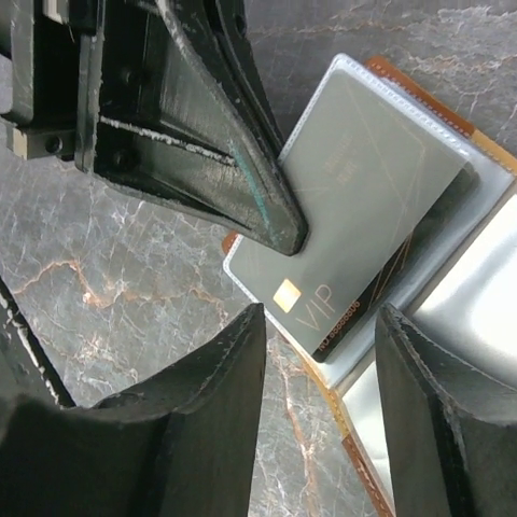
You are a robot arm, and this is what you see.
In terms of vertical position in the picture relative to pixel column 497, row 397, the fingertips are further up.
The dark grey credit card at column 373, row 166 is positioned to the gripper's right.
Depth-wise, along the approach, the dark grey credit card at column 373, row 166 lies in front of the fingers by 3.2 cm.
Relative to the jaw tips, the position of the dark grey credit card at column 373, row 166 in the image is higher.
